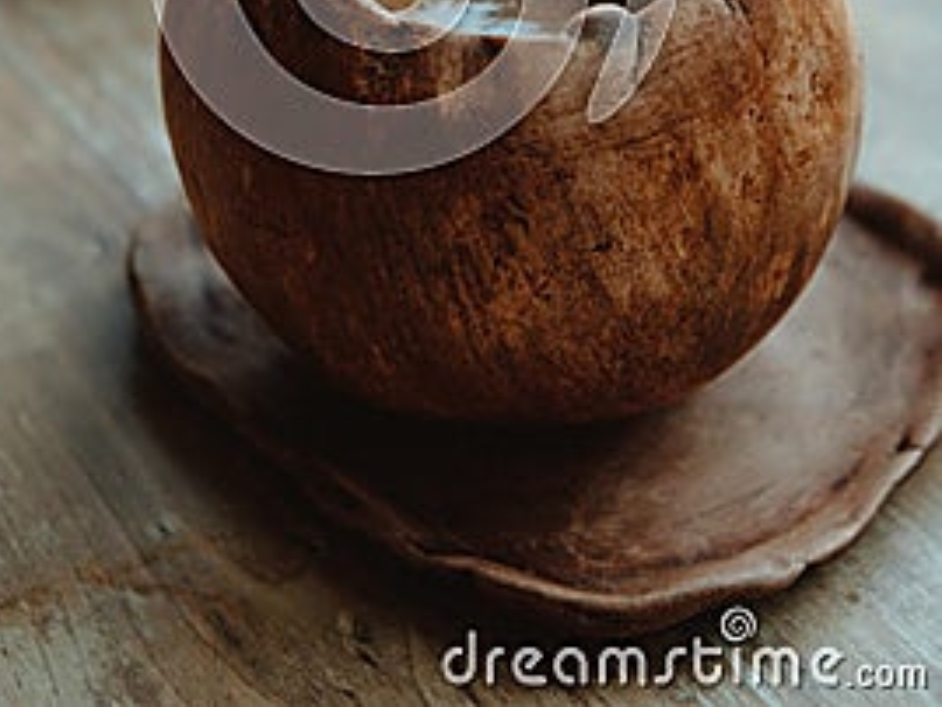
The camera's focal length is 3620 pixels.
Question: Tell me how far into the scene the handmade brown cup sits, measured from the camera. A rough figure will do.
Answer: Approximately 528 mm

